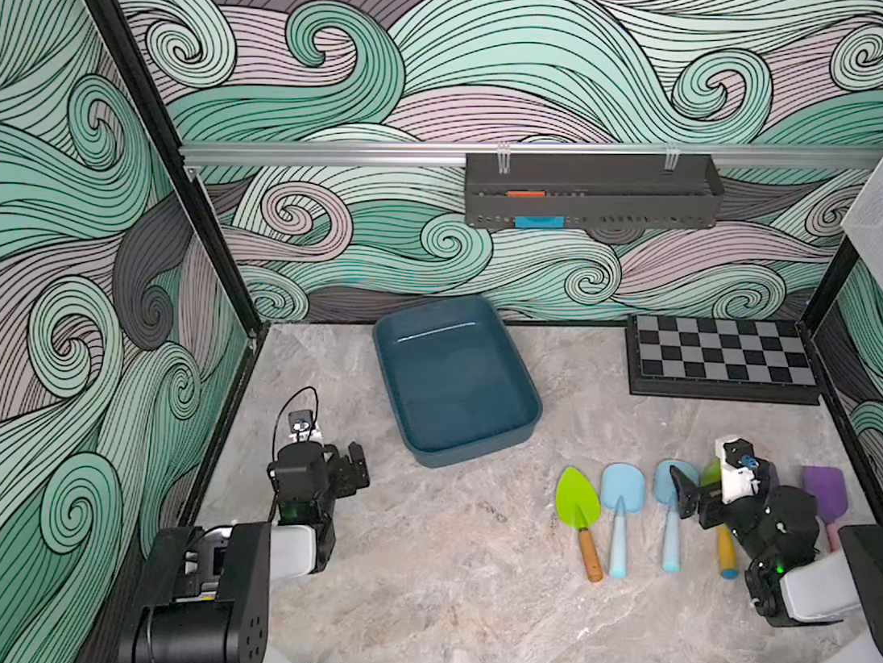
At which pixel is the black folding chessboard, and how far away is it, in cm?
(710, 358), 112.5 cm
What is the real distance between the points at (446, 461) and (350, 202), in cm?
49.9
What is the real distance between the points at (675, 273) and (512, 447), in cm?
49.6
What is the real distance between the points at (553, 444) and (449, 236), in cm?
44.1
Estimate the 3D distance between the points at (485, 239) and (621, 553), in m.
0.62
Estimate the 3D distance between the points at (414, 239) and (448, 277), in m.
0.10
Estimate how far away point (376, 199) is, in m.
1.06
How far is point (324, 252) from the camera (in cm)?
114.4
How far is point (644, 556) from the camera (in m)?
0.91
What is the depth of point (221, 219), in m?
1.08
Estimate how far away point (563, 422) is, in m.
1.08
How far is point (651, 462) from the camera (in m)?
1.02
